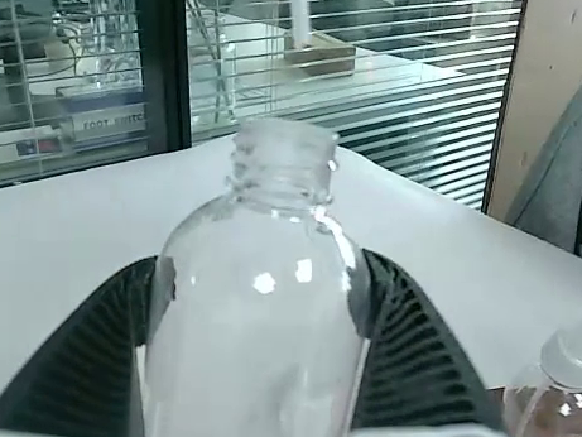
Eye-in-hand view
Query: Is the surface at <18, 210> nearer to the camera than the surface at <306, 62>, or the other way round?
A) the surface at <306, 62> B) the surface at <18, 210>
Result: B
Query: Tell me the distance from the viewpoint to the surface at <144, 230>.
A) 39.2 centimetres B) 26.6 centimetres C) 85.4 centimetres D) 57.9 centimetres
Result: D
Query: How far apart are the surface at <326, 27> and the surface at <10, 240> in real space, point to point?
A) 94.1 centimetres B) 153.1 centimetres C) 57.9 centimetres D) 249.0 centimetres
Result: C
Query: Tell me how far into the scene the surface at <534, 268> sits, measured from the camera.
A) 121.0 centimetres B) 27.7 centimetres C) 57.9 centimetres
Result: C
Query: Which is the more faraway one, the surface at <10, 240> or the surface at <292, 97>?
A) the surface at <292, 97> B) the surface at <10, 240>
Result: A
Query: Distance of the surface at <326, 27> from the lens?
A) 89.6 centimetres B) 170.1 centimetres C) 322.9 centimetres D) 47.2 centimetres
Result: A
